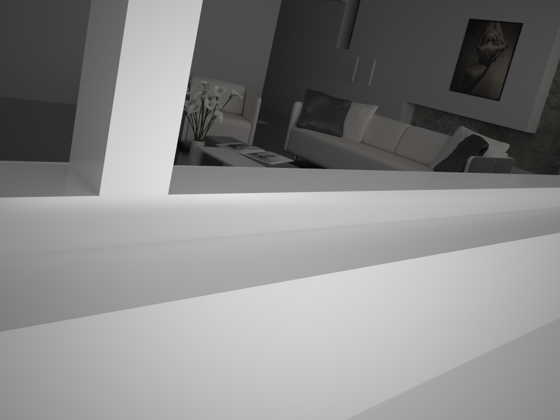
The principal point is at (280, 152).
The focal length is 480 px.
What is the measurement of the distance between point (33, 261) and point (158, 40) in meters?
0.25

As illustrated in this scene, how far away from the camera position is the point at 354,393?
1.59 metres

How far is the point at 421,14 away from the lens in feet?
23.6

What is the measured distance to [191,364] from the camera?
3.60 feet

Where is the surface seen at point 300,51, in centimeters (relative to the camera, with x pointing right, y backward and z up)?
(39, -919, 193)

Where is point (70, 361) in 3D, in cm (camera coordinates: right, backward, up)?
(-39, -90, -39)

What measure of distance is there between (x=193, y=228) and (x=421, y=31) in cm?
719

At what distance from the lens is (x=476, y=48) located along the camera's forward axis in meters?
6.50

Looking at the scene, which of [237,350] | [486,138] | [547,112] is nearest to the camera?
[237,350]

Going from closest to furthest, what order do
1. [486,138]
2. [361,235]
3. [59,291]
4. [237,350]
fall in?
[59,291]
[361,235]
[237,350]
[486,138]

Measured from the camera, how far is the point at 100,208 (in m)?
0.52

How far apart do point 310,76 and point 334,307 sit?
7.79 m

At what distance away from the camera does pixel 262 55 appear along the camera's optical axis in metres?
7.56

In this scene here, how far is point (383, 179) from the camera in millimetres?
917

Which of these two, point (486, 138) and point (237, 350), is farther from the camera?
point (486, 138)

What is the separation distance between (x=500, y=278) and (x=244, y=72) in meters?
5.84

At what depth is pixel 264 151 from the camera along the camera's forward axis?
13.2ft

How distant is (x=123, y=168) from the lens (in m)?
0.52

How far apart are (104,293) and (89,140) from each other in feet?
0.59

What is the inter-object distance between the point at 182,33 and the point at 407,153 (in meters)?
4.79

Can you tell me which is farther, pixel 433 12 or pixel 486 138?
pixel 433 12

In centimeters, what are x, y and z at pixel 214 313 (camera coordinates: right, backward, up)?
(-15, -110, -37)

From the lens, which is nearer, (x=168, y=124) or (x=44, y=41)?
(x=168, y=124)
